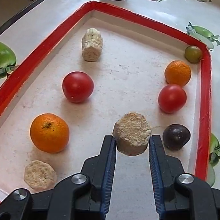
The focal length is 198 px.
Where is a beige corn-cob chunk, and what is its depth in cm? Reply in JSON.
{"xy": [132, 138], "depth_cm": 11.7}
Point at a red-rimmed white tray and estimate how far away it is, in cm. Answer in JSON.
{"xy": [205, 104], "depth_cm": 22.3}
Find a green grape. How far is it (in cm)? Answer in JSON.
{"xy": [193, 53], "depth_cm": 28.9}
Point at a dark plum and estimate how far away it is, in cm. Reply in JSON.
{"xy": [176, 135], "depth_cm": 18.5}
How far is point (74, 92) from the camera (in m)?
0.188
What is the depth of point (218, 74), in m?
0.304
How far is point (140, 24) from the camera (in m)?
0.303
